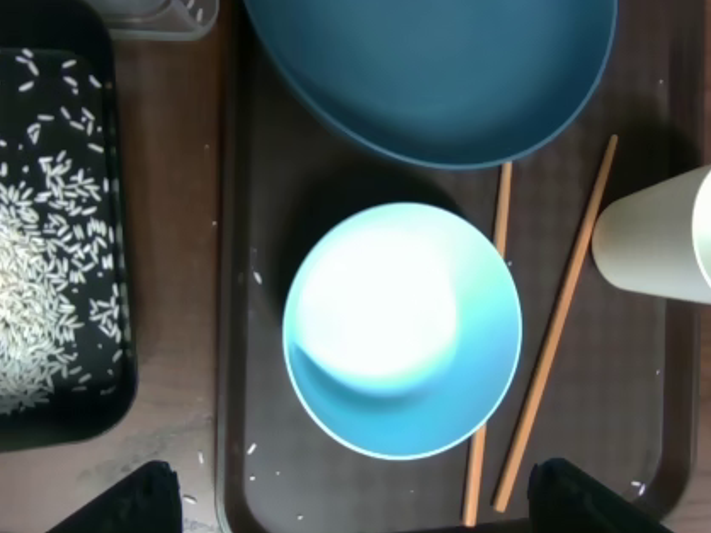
whats the distance gripper tips -> the blue curved dish at [446, 72]
Answer: The distance separating the blue curved dish at [446, 72] from the fingertips is 27.1 centimetres.
How much does the wrist need to advance for the fingertips to be even with the cup at [677, 232]?
Answer: The along-axis distance from the fingertips to the cup at [677, 232] works out to 18.3 centimetres.
Is the cup at [677, 232] right of the gripper or left of it?
Answer: With the gripper as reference, the cup at [677, 232] sits to the right.
